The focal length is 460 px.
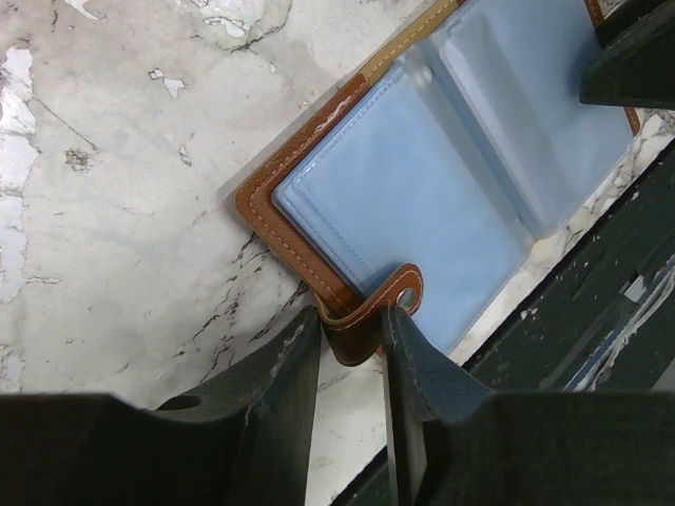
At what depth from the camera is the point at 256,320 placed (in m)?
0.149

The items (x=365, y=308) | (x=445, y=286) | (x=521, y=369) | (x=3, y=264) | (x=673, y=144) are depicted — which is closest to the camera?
(x=3, y=264)

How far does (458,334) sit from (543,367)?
0.072 meters

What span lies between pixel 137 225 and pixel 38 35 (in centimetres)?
4.9

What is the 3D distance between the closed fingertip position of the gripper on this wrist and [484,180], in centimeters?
7.1

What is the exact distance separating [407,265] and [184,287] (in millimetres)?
70

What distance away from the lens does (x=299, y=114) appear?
141 millimetres

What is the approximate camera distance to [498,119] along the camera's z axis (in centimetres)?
16.0

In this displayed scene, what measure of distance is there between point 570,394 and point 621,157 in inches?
7.86

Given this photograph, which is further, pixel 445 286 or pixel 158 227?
pixel 445 286

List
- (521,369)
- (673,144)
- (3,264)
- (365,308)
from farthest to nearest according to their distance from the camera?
(673,144), (521,369), (365,308), (3,264)

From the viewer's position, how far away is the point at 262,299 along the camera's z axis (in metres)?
0.148

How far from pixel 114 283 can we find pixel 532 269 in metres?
0.165

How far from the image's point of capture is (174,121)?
0.418 feet

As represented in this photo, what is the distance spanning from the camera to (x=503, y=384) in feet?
0.682

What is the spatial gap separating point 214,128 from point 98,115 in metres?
0.028

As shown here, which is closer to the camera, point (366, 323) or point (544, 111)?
point (366, 323)

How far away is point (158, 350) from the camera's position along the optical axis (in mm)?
137

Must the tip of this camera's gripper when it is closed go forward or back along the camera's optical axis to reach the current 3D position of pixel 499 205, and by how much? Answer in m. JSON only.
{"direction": "forward", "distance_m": 0.023}

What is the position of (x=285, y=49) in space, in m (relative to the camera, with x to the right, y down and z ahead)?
(-0.015, -0.060, 0.136)

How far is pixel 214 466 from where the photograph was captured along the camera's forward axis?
0.052 meters

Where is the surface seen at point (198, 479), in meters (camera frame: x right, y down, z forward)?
(-0.016, 0.026, 0.053)

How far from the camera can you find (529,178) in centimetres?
17.1

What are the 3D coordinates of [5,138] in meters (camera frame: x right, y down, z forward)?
(-0.077, -0.027, 0.113)

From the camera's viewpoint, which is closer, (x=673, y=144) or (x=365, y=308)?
(x=365, y=308)

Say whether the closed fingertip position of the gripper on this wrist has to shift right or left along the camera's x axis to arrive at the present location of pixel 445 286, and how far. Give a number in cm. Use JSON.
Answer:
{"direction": "right", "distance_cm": 3.5}

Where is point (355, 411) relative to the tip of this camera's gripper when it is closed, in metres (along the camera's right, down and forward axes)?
(0.002, 0.040, 0.024)
